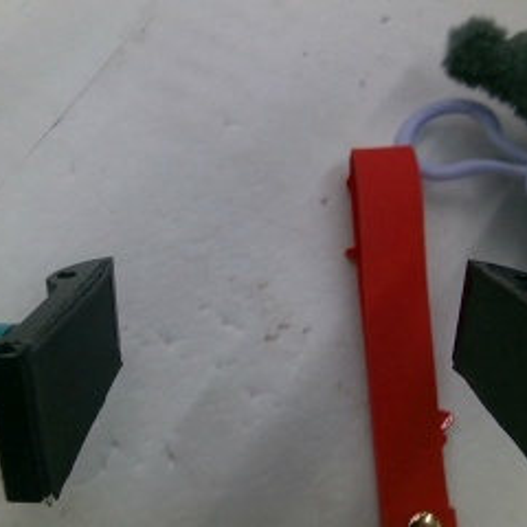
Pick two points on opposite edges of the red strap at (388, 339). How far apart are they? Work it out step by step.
Actual size ~ 1.6 cm
Edge pixels: (365, 342), (430, 334)
Size in the image = sqrt((430 - 365)**2 + (342 - 334)**2) = 65 px
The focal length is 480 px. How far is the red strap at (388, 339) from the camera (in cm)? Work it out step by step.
Depth = focal length * actual size / size in the image = 480 * 1.6 / 65 = 11.8 cm
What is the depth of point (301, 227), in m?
0.137
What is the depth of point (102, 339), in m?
0.093
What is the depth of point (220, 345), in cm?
12.7
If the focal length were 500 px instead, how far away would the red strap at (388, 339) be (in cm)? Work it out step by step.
Depth = focal length * actual size / size in the image = 500 * 1.6 / 65 = 12.3 cm
